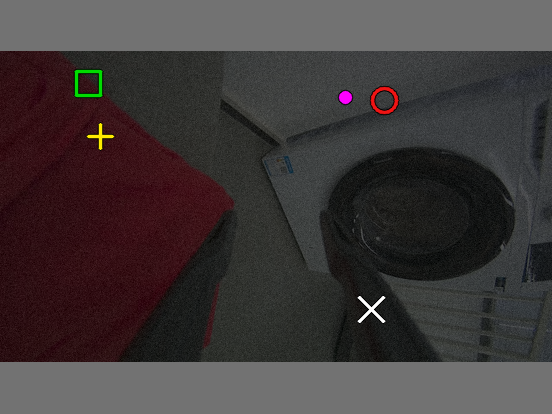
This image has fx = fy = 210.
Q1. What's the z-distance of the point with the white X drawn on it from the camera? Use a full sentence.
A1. Seen from the camera, the point with the white X drawn on it lies at a depth of 61 mm.

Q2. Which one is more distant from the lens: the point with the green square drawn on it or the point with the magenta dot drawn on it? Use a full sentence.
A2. Seen from the camera, of the point with the green square drawn on it and the point with the magenta dot drawn on it the further one is the point with the magenta dot drawn on it.

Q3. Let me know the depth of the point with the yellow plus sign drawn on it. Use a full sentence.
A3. The point with the yellow plus sign drawn on it has a depth from the camera of 127 mm.

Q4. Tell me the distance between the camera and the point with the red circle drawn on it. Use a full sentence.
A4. In this image, the depth of the point with the red circle drawn on it is roughly 571 mm.

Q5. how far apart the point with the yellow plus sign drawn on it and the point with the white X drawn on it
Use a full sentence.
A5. Straight-line distance, the point with the yellow plus sign drawn on it to the point with the white X drawn on it: 167 mm.

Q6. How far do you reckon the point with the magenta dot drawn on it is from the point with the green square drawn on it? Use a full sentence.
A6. In the real scene, the point with the magenta dot drawn on it and the point with the green square drawn on it are separated by 602 mm, point to point.

